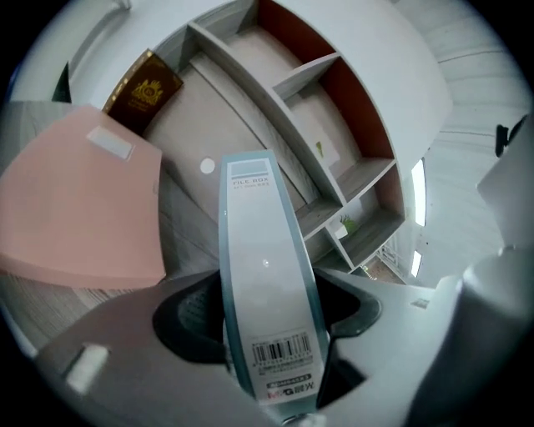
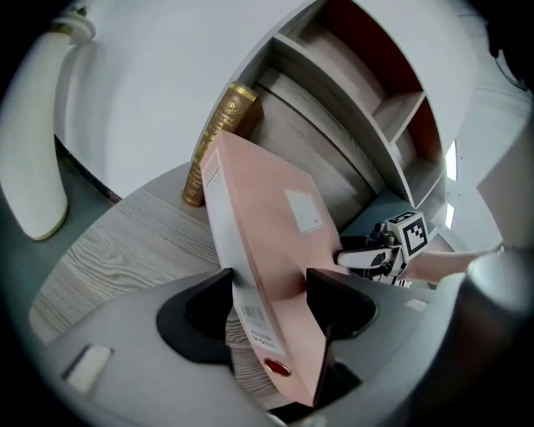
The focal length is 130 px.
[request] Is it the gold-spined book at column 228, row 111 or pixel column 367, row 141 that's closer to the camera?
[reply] gold-spined book at column 228, row 111
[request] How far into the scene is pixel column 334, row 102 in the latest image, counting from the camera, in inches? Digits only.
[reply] 8.0
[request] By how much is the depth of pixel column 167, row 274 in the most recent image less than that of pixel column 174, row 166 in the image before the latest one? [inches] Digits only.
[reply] 7.9
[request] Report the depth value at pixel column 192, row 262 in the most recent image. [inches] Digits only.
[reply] 6.3
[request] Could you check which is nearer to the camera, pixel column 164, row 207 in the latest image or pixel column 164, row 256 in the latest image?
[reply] pixel column 164, row 256 in the latest image
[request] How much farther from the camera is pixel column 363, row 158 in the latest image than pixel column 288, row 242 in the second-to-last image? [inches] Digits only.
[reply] 9.1
